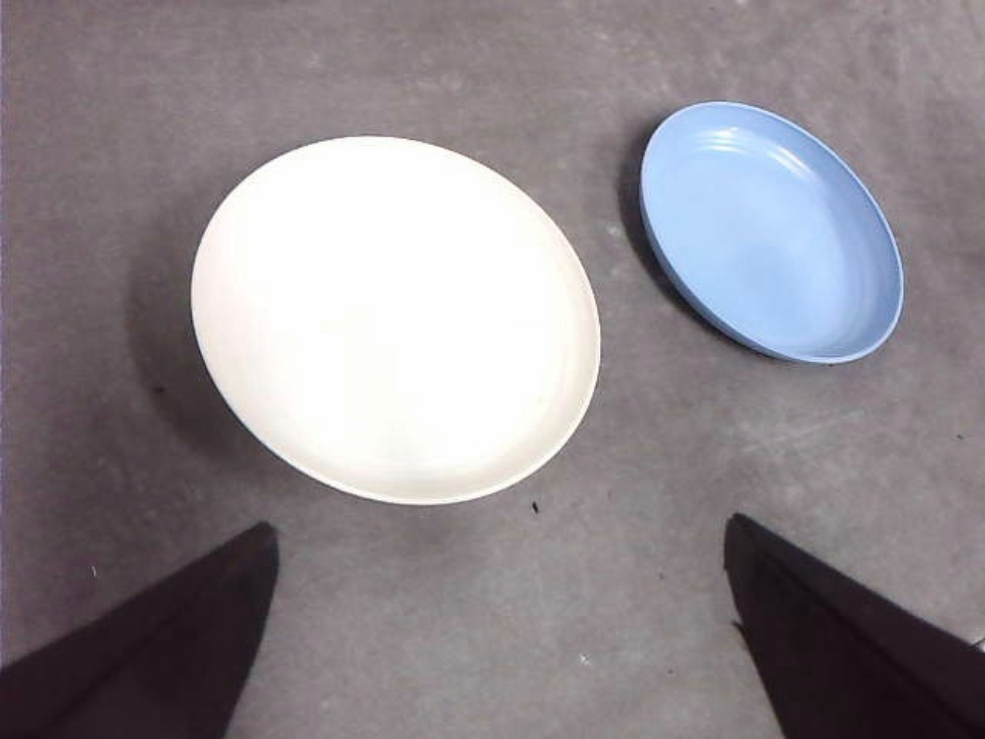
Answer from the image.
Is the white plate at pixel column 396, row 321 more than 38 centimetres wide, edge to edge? No.
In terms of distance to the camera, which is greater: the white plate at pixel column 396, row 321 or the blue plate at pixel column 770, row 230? The blue plate.
